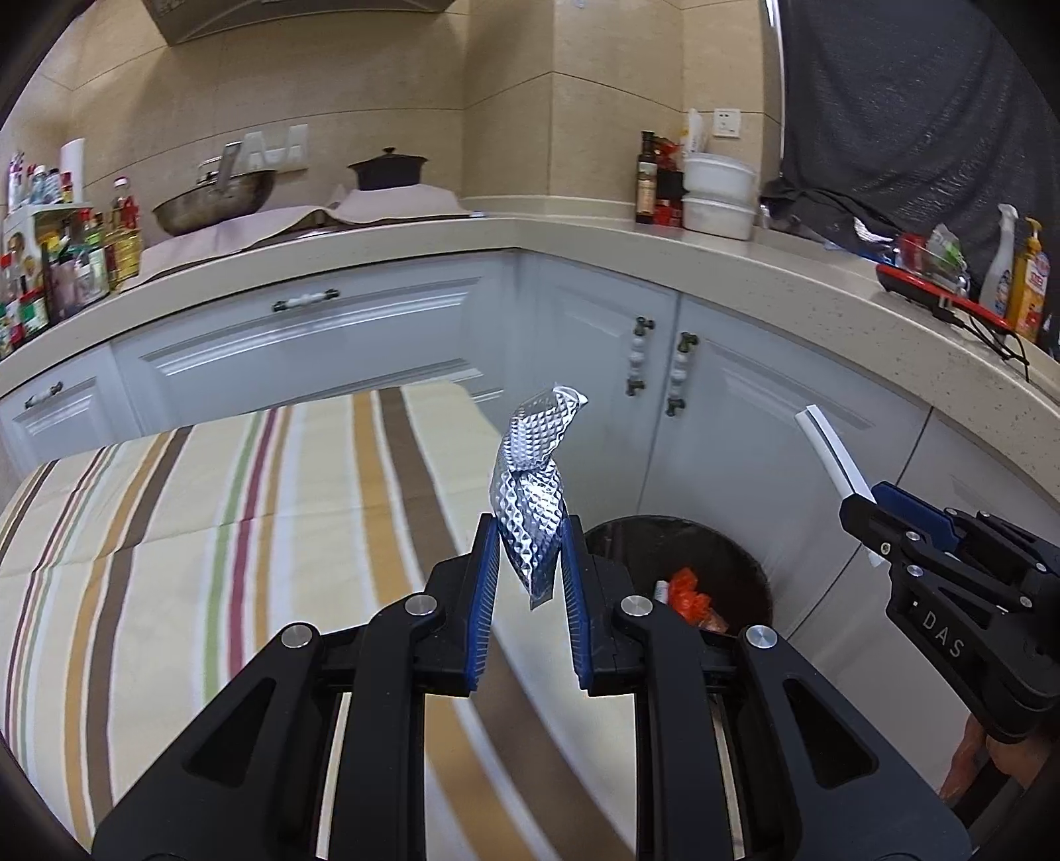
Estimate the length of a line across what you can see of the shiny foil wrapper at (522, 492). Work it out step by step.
Real size ≈ 2.4 cm
Endpoints: (490, 486), (563, 500)
Size in the image = √((563 − 490)² + (500 − 486)²) = 74 px
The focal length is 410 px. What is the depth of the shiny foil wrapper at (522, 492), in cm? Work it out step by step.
Depth = focal length × real size ÷ size in the image = 410 × 2.4 ÷ 74 = 13.3 cm
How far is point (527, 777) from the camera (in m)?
0.14
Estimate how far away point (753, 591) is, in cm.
43.4
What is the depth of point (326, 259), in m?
0.56
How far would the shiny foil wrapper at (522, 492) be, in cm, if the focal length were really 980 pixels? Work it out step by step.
Depth = focal length × real size ÷ size in the image = 980 × 2.4 ÷ 74 = 31.8 cm
